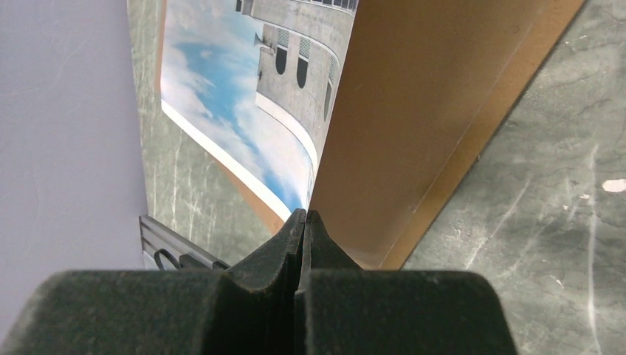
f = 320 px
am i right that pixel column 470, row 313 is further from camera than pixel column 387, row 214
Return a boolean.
False
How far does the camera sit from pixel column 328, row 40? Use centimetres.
20.0 centimeters
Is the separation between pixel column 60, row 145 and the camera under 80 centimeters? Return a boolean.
True
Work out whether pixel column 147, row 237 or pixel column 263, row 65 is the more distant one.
Pixel column 147, row 237
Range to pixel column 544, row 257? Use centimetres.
14.1 centimeters
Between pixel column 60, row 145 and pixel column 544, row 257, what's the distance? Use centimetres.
60.9 centimeters
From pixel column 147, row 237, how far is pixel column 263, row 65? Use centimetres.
44.7 centimeters
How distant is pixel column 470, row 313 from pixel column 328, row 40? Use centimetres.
19.6 centimeters
